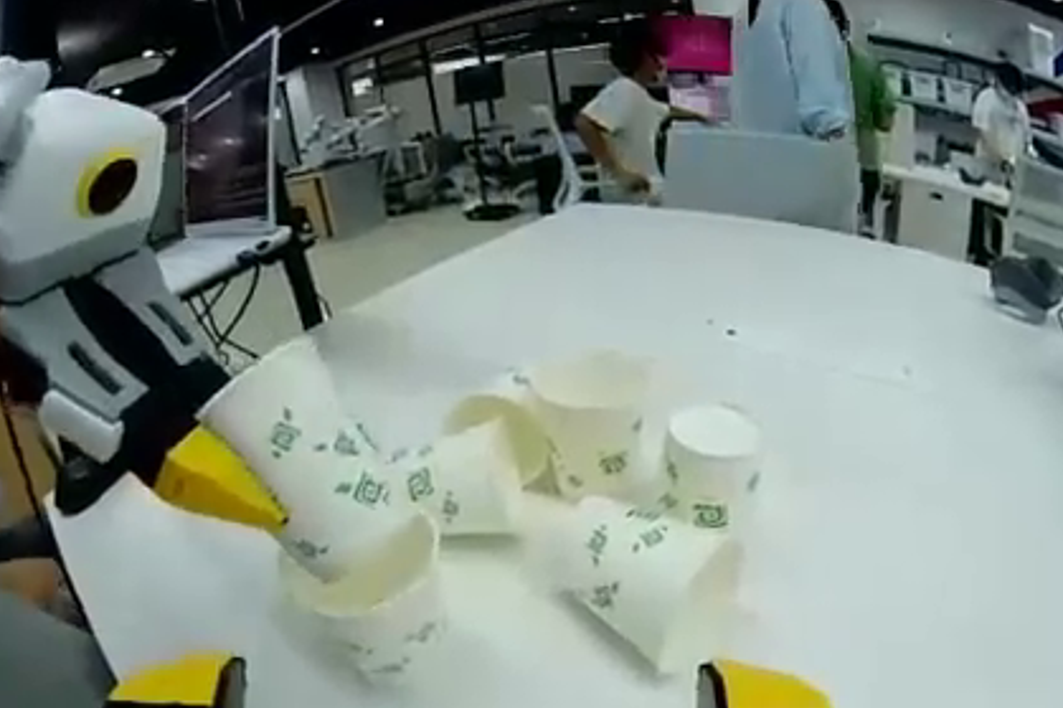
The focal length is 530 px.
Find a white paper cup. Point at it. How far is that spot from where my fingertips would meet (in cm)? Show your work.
Where the fingertips would meet: pixel (510, 625), depth ≈ 12.8 cm
White paper cup: pixel (506, 402), depth ≈ 34.8 cm
Forward = object depth - fingertip depth = 34.8 - 12.8 = 22.0 cm
Right of the fingertips ≈ 1.5 cm
Down from the fingertips ≈ -5.9 cm
Distance = √(forward² + right² + down²) = √(22.0² + 1.5² + (-5.9)²) = 22.8 cm
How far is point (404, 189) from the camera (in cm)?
494.0
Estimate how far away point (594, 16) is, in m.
3.97
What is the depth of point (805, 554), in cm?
27.2
